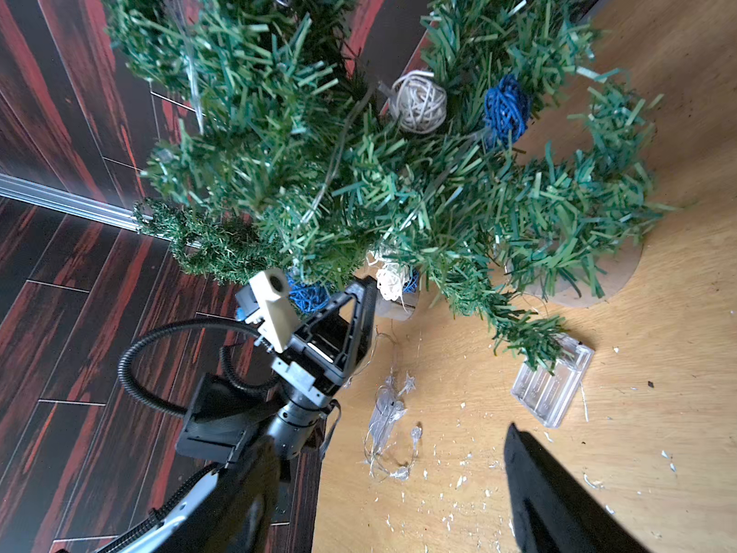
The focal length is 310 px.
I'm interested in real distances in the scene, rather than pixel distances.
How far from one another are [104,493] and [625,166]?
100.5 centimetres

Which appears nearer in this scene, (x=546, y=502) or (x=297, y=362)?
(x=546, y=502)

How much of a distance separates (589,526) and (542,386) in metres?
0.265

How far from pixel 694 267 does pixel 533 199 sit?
171 millimetres

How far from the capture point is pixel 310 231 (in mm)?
165

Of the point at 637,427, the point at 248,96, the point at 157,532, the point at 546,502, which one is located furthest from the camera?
the point at 157,532

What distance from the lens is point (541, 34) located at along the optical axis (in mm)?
151

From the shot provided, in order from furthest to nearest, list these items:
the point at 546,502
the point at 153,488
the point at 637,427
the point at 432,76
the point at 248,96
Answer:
the point at 153,488
the point at 637,427
the point at 432,76
the point at 248,96
the point at 546,502

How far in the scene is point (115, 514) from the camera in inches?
27.35

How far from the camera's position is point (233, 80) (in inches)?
5.68

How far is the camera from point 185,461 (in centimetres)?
77.4

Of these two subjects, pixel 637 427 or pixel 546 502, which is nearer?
pixel 546 502

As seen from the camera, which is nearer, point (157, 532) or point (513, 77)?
point (513, 77)

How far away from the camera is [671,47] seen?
0.853 ft

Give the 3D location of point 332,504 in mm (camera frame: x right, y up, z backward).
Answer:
(-75, -465, -687)

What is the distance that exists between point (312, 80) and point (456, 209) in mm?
89

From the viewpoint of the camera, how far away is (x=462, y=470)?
0.371 m

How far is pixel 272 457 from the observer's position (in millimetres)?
95

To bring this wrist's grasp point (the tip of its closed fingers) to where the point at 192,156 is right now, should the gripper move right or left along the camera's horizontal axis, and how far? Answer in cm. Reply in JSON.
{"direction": "left", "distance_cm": 9.1}

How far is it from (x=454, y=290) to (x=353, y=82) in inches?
5.87

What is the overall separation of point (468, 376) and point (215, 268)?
0.383 meters

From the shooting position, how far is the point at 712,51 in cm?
23.1

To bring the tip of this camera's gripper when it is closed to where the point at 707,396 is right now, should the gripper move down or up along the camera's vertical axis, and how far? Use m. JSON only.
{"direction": "down", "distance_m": 0.025}

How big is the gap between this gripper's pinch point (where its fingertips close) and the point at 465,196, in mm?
120

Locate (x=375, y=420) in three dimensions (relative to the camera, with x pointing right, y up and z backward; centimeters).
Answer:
(1.6, -25.4, -59.0)

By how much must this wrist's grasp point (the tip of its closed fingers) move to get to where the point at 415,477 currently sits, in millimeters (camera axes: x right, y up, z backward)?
(64, -224, -355)

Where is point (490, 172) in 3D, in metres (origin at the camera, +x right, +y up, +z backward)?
(0.063, 0.050, -0.154)
